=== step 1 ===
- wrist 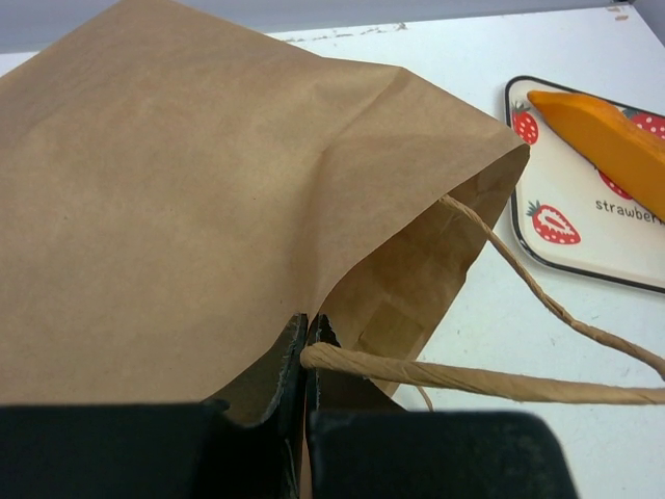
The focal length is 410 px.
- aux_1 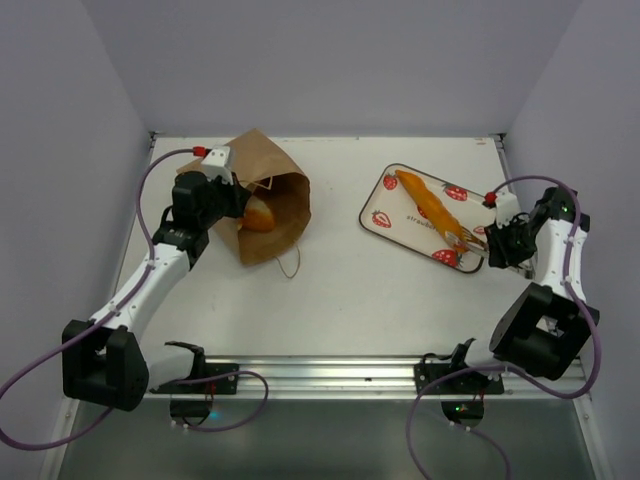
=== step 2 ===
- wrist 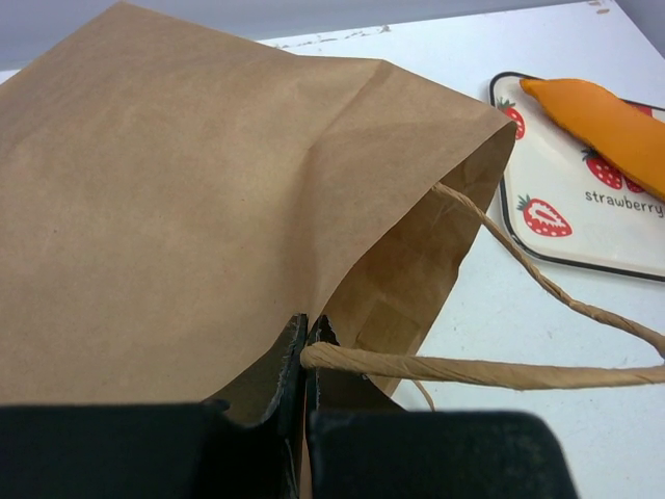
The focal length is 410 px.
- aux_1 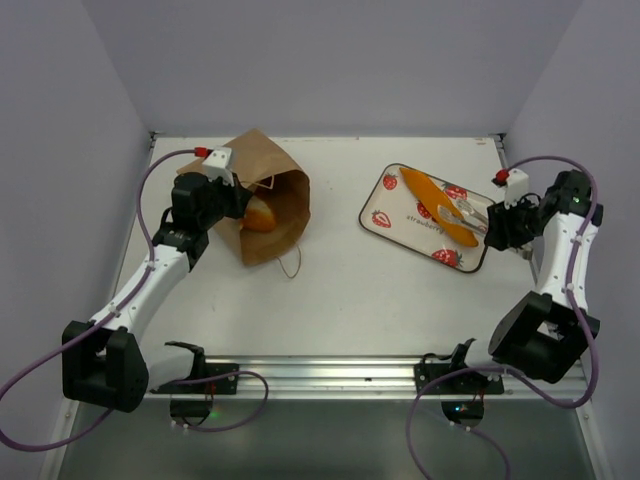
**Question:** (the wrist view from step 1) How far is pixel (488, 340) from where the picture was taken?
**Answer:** 0.383 m

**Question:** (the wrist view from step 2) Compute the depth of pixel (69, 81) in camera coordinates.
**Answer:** 0.285 m

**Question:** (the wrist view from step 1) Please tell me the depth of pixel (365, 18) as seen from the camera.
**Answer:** 0.522 m

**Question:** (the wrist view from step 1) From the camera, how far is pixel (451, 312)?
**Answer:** 0.386 m

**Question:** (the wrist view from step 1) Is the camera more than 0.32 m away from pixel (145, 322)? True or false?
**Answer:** false

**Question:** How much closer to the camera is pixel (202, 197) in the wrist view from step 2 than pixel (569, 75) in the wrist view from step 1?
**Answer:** 0.314 m

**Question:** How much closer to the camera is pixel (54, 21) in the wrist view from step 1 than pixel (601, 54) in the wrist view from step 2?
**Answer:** 0.195 m

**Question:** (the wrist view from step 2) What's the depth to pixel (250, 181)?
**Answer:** 0.234 m

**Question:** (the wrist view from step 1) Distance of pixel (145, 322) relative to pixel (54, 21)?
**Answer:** 0.376 m

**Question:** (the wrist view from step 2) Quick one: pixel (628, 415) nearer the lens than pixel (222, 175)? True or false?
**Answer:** false

